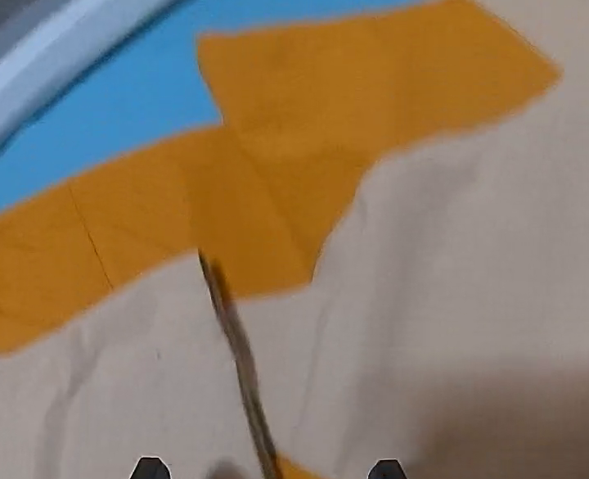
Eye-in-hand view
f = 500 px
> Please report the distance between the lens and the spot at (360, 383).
0.147 m.
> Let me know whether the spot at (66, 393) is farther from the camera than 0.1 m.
Yes.
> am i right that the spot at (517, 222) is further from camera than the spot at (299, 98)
No.
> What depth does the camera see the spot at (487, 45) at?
0.238 m.
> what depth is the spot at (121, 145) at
0.291 m.
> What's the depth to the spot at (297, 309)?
0.182 m.
